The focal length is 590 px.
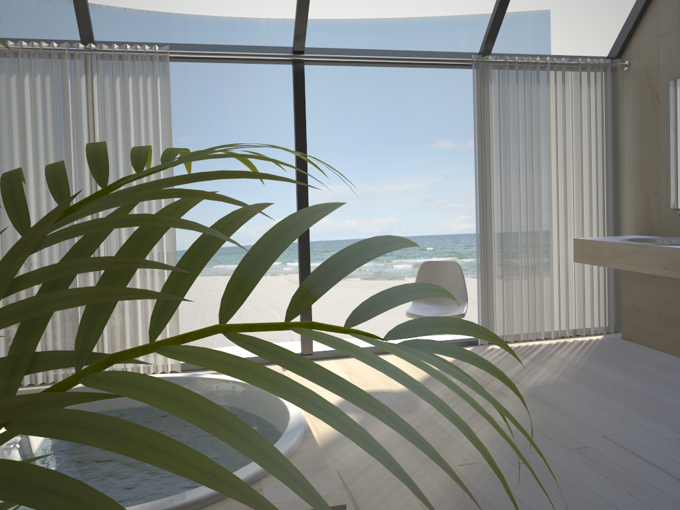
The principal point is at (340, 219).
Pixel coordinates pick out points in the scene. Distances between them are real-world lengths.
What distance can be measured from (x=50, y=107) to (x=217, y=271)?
10.6 m

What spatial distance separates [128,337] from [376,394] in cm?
161

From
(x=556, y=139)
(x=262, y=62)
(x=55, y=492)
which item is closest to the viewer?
(x=55, y=492)

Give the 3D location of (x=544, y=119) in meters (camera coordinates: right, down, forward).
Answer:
(1.50, -0.74, 4.32)

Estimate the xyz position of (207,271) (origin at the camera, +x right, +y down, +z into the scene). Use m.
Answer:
(-3.14, 1.22, 13.91)

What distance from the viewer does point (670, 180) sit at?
4043 mm

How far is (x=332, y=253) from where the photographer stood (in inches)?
570

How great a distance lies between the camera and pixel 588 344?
4.27 meters

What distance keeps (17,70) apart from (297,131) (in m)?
1.75

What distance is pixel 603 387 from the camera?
3.32 m

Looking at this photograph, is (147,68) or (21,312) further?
(147,68)

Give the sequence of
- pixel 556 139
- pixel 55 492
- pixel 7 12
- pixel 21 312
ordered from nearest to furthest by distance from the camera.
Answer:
pixel 55 492, pixel 21 312, pixel 556 139, pixel 7 12

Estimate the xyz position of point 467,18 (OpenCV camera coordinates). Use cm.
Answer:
(311, -490, 1429)

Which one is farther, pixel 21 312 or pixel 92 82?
pixel 92 82

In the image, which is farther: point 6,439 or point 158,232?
point 6,439

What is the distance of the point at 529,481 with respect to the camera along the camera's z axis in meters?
2.25

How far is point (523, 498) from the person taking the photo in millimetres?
2130

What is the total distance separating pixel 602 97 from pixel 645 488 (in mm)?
3036

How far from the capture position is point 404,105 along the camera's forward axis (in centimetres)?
1443

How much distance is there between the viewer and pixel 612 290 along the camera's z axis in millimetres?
4453

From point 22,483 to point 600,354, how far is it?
4312 millimetres

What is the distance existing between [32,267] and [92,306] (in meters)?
3.64

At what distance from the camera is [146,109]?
144 inches
